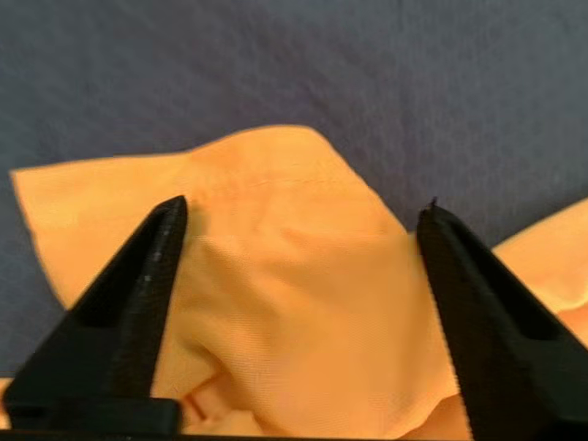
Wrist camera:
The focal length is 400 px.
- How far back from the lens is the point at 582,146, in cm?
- Roughly 17.1 centimetres
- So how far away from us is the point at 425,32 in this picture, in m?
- Roughly 0.159 metres
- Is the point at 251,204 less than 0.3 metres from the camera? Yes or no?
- Yes
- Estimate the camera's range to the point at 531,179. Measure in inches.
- Roughly 6.6 inches
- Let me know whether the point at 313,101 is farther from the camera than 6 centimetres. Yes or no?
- Yes
